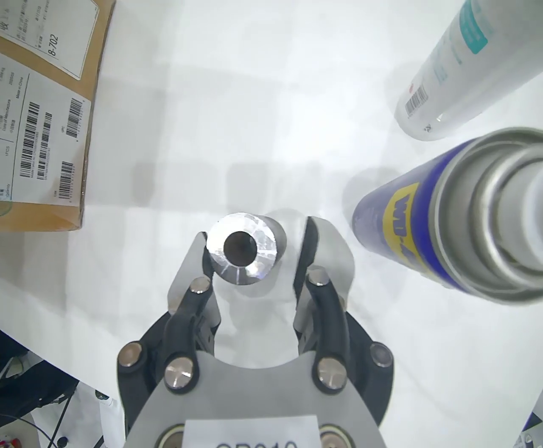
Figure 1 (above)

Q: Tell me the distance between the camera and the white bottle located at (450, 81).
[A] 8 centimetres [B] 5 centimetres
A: A
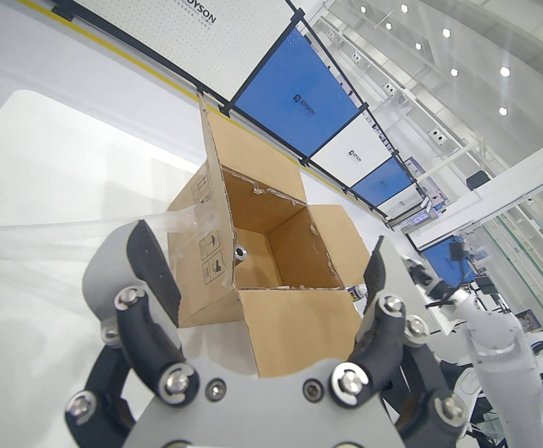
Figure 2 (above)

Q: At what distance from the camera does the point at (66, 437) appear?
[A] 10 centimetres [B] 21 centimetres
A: B
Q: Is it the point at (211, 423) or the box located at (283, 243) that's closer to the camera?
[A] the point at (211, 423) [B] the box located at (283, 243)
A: A
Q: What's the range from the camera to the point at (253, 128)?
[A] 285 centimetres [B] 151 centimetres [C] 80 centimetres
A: A
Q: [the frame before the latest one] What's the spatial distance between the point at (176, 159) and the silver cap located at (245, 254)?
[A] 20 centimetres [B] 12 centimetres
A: B
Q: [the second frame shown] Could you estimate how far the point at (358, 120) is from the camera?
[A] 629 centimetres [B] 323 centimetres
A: B
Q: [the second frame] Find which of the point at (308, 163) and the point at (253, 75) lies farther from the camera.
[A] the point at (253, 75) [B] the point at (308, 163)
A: B
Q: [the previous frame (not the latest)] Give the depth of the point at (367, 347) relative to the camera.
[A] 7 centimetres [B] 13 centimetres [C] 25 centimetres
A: A
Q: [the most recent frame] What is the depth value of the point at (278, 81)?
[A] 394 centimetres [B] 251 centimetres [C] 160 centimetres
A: B
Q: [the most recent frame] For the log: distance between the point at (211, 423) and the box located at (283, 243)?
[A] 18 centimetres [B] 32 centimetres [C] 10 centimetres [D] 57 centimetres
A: D
